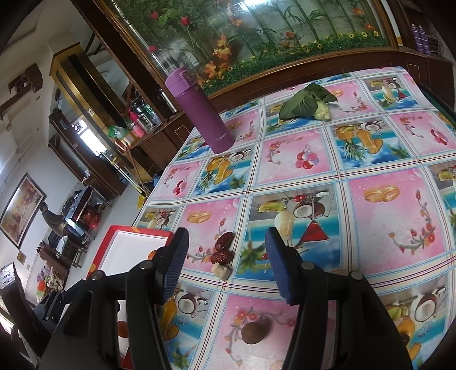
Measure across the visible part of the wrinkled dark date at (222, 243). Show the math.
Physical size ~ 3.0 cm
Endpoints: (219, 251), (228, 231)
Size in pixels = sqrt((228 - 219)**2 + (251 - 231)**2) = 22 px
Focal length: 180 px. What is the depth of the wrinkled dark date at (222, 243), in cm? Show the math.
Distance from the camera = focal length * physical size / size in pixels = 180 * 3.0 / 22 = 24.5 cm
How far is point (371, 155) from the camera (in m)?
0.193
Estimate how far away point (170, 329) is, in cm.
17.5
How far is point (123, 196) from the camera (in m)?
3.189
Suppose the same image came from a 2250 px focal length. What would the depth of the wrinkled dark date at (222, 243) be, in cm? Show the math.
Distance from the camera = focal length * physical size / size in pixels = 2250 * 3.0 / 22 = 306.8 cm
